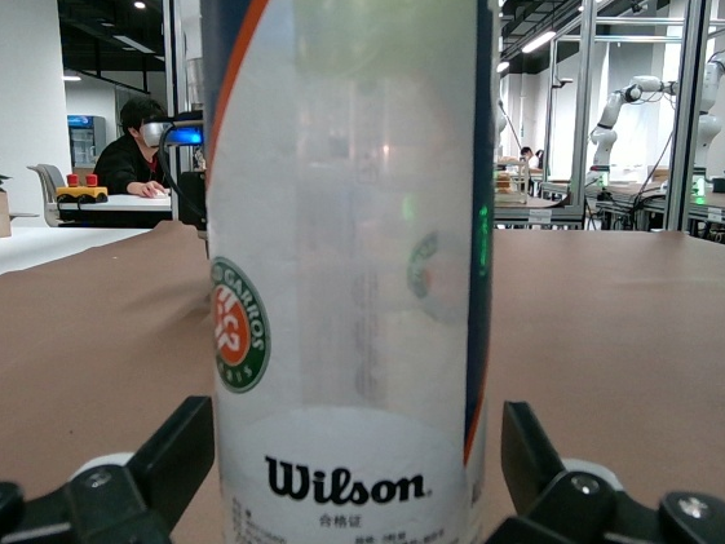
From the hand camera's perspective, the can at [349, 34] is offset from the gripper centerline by 106 millimetres up.
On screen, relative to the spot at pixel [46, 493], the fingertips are higher.
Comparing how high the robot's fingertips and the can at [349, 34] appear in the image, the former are lower.
